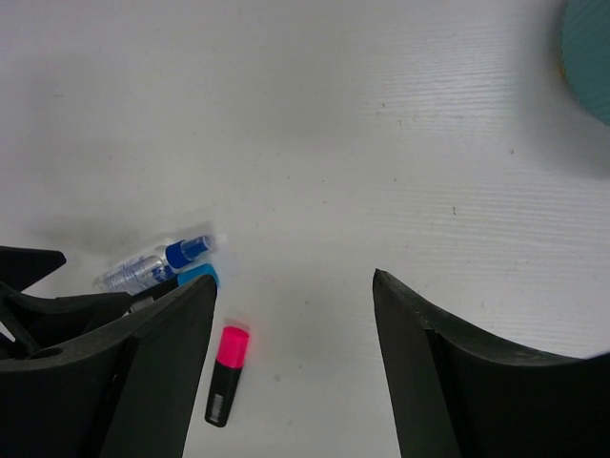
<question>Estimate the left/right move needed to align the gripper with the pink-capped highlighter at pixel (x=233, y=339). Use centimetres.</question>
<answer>Left: 6.1 cm</answer>
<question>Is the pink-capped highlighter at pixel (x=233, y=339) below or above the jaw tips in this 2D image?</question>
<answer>Below</answer>
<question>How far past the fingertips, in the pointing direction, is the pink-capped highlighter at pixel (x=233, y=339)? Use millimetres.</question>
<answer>66 mm</answer>
